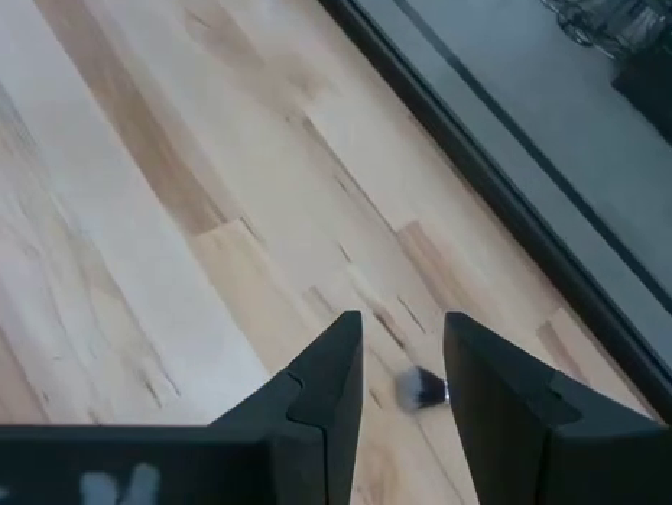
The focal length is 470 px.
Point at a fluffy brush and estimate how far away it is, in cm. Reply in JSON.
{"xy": [422, 391], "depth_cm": 28.4}
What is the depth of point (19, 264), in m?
0.24
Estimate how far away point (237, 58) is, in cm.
36.4
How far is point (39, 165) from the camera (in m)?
0.27
